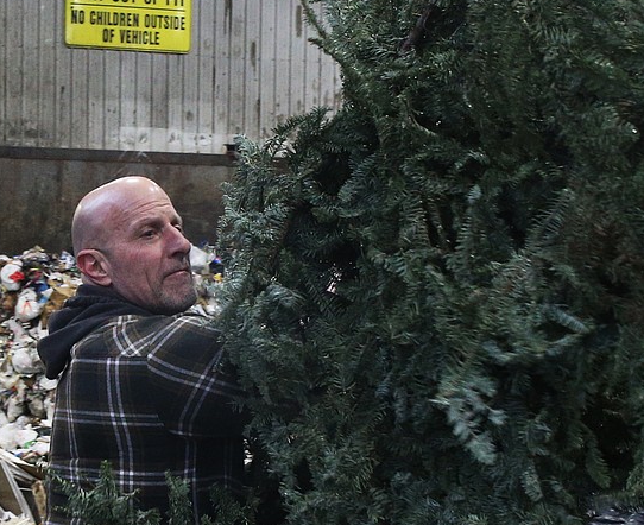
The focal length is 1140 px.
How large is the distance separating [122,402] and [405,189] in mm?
735

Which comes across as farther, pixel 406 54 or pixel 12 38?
pixel 12 38

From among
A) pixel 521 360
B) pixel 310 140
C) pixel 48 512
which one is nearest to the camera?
pixel 521 360

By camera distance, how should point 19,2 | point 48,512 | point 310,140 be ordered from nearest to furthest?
point 310,140 → point 48,512 → point 19,2

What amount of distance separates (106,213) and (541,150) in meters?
1.05

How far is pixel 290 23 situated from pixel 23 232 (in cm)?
339

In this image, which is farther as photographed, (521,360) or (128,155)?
(128,155)

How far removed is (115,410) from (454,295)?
0.81 meters

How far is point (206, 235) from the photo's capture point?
11.2 metres

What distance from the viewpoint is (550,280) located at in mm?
1482

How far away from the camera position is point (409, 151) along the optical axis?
167 cm

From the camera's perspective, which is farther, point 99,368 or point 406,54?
point 99,368

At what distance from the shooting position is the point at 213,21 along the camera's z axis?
37.6ft

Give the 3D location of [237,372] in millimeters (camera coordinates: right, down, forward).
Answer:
(-143, 186, 1930)

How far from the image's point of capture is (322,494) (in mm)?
1708

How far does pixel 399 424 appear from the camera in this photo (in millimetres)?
1680

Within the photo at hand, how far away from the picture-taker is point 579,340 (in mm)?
1473

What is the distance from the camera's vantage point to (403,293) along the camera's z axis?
164 centimetres

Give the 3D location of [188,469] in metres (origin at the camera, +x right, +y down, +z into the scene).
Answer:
(-0.24, 0.37, 2.05)

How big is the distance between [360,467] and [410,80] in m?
0.58

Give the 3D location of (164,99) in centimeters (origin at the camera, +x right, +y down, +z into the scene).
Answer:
(-156, -162, 1140)

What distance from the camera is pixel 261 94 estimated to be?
1164cm

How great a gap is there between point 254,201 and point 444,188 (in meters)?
0.42
